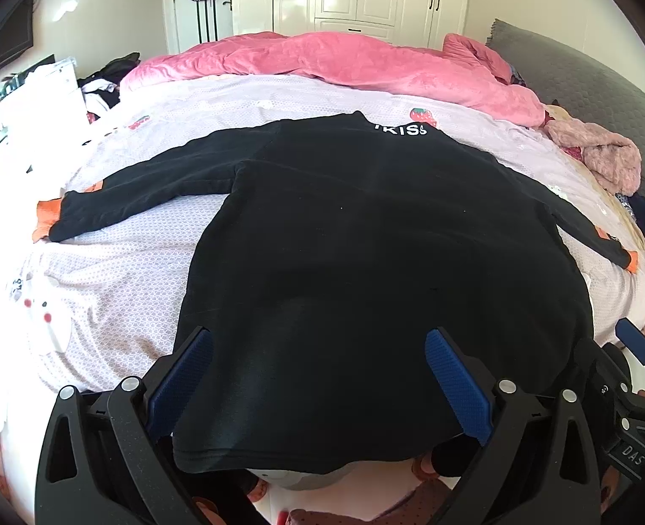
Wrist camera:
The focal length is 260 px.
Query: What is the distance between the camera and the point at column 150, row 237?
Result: I'd estimate 21.1cm.
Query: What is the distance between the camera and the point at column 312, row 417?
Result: I'd estimate 13.5cm.
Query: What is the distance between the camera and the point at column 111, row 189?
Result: I'd estimate 23.8cm.
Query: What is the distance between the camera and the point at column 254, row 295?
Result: I'd estimate 17.5cm.
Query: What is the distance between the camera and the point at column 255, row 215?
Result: I'd estimate 21.9cm.
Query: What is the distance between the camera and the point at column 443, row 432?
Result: I'd estimate 13.0cm.
